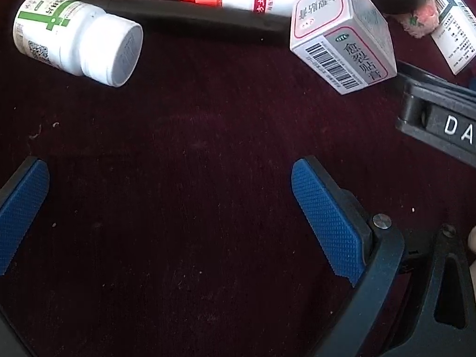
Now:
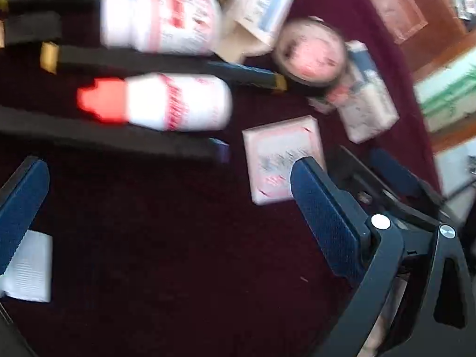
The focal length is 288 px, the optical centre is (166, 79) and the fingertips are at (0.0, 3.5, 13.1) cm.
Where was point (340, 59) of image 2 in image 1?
out of view
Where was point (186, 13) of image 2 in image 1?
out of view
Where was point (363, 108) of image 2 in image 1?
[455, 31]
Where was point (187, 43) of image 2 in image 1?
out of view
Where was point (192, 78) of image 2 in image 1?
out of view
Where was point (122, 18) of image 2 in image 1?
out of view
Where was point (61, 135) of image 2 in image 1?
[165, 14]
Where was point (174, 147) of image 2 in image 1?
[263, 22]
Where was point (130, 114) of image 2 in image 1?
out of view
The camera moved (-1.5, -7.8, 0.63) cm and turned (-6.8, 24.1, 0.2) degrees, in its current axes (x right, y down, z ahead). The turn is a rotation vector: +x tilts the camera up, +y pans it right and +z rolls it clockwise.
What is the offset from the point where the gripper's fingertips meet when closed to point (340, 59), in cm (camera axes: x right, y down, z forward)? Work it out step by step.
Match in image 1: out of view, so can't triangulate
Depth by eye ≈ 17.3 cm
Right of the camera ≈ 12.1 cm
Down from the camera ≈ -1.4 cm
Offset = (right, down, depth) − fingertips = (12.1, -1.4, 17.3) − (0.0, 3.5, 13.1) = (12.1, -4.9, 4.2) cm
Would the fingertips close on that exact spot? no
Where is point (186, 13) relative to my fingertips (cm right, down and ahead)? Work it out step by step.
Match in image 1: out of view, so can't triangulate
Depth by eye ≈ 14.9 cm
Right of the camera = (x − centre x) × depth ÷ focal length = (186 − 166) × 14.9 ÷ 288 = 1.0 cm
Down from the camera = (y − centre y) × depth ÷ focal length = (13 − 79) × 14.9 ÷ 288 = -3.4 cm
Offset = (right, down, depth) − fingertips = (1.0, -3.4, 14.9) − (0.0, 3.5, 13.1) = (1.0, -6.9, 1.8) cm
Would the fingertips close on that exact spot? no
